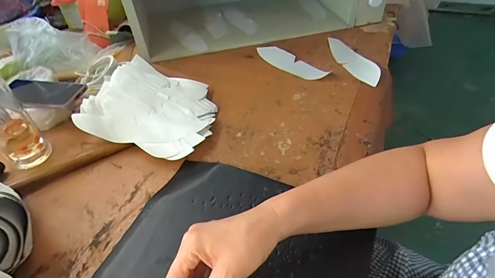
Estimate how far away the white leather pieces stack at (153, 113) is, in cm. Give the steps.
Opposite edges: (100, 87), (211, 134)
True size ~ 24.0 cm
Size in pixels = sqrt((211 - 100)**2 + (134 - 87)**2) = 121 px
Focal length ~ 300 px
Distance from the camera = focal length * true size / size in pixels = 300 * 24.0 / 121 = 59.5 cm
